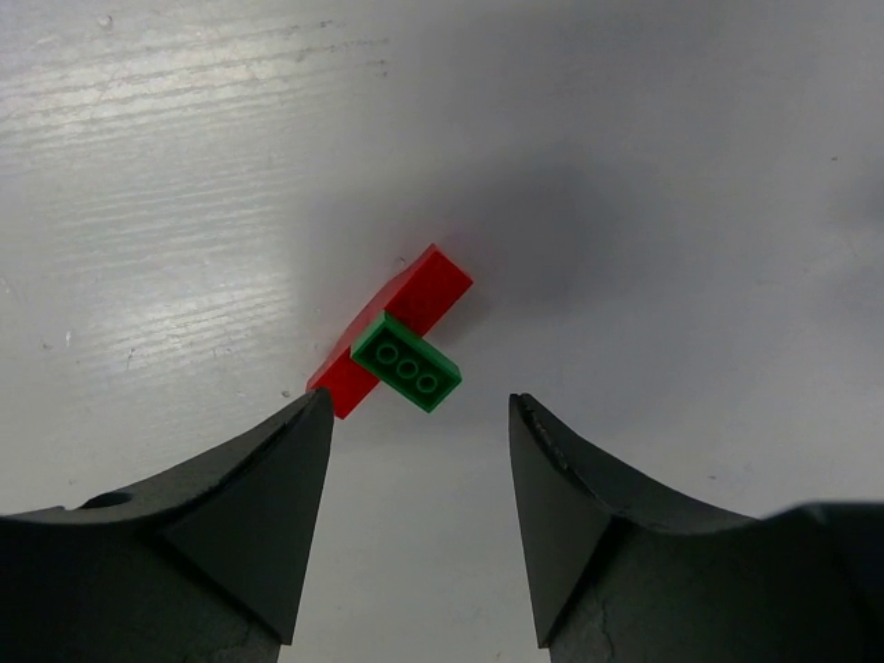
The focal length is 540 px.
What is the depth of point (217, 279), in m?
0.174
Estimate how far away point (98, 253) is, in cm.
16.6
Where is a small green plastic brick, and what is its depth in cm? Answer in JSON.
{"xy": [388, 348], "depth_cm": 16.6}
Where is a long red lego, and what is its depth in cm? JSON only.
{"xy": [428, 289], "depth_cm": 16.6}
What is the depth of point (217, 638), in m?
0.078
